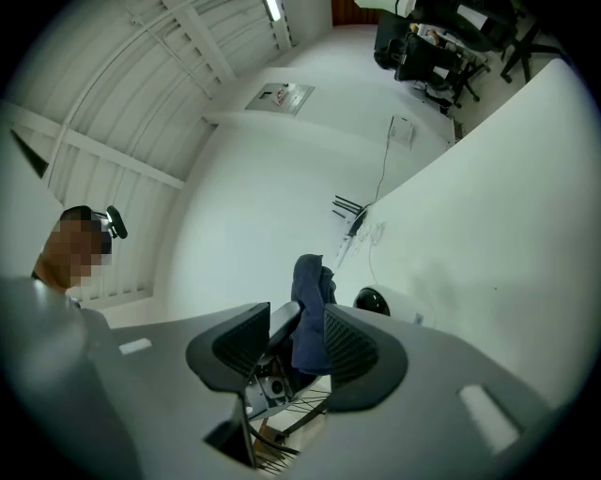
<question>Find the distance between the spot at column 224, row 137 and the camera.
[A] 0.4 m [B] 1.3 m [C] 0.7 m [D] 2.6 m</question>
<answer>B</answer>
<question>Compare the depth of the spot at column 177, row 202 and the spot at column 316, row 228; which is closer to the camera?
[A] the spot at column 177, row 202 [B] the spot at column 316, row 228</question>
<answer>B</answer>
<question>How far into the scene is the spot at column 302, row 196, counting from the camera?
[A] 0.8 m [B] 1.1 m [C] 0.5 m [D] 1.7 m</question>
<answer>B</answer>
